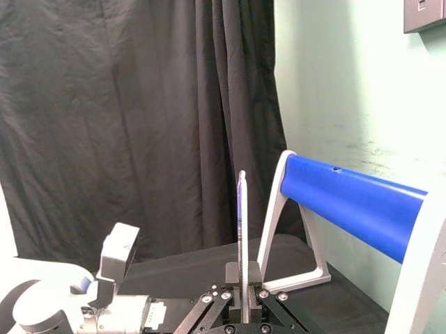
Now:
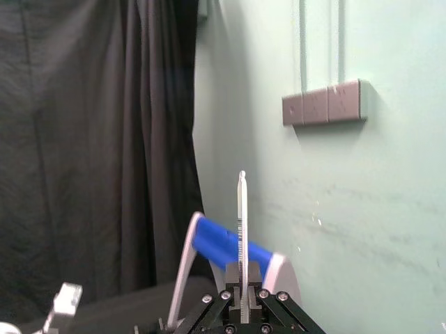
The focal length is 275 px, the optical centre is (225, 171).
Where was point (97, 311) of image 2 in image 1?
[178, 262]
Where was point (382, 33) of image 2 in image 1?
out of view
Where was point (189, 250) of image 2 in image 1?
[277, 198]
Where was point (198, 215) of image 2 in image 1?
[288, 152]
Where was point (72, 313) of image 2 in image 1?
[125, 260]
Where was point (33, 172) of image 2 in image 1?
[117, 128]
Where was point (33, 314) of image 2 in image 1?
hidden
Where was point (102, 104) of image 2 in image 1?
[174, 50]
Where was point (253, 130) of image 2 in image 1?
[353, 55]
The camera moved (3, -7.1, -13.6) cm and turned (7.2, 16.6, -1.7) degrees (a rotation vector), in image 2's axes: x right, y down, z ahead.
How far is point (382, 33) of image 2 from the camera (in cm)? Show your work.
Match in image 1: out of view, so can't triangulate
Estimated depth ≈ 60.6 cm
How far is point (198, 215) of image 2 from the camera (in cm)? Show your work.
Match in image 1: (288, 152)
Lens distortion: small
Corrected for the turn = (288, 152) rotated by (-7.2, -16.6, 1.7) degrees = (207, 188)
Shift in y = 188 - 215 = -27 px
Pixels from centre = 188 - 171 = 17 px
Depth = (focal length · move down - pixels from centre · move ahead) / shift = (275 · (-7.1) - 17 · (-13.6)) / (-27) = (-1952.5 - (-231.2)) / (-27) = -1721.3 / (-27) = 63.8 cm
